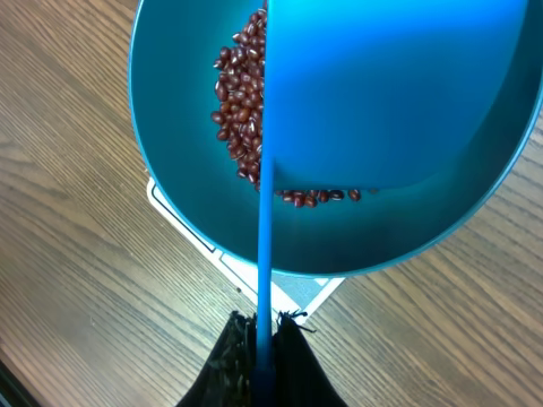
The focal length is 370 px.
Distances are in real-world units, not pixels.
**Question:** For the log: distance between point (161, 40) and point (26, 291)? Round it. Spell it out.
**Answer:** Thirty-one centimetres

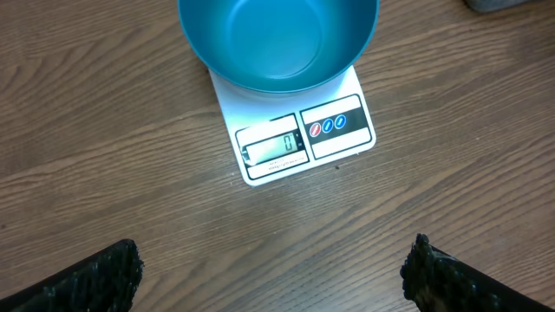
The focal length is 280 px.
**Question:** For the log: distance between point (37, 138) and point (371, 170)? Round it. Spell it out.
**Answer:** Thirty-eight centimetres

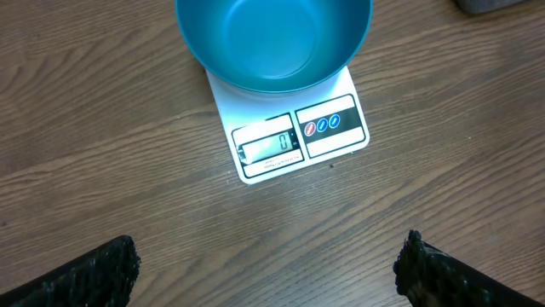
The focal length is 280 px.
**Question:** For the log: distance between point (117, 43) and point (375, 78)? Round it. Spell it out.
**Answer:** Thirty-one centimetres

